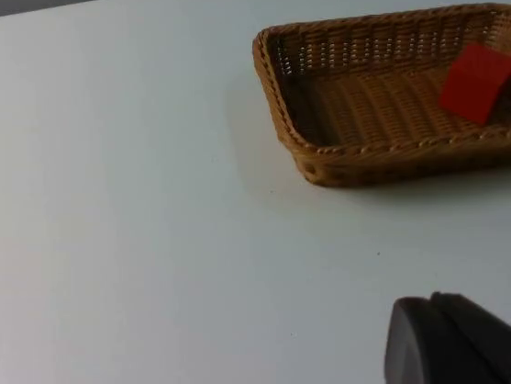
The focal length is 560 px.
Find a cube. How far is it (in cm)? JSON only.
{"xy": [474, 83], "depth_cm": 54.0}
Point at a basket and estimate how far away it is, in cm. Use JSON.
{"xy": [364, 99], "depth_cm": 59.0}
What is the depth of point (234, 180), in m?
0.527
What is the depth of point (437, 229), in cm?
47.7
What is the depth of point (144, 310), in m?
0.436
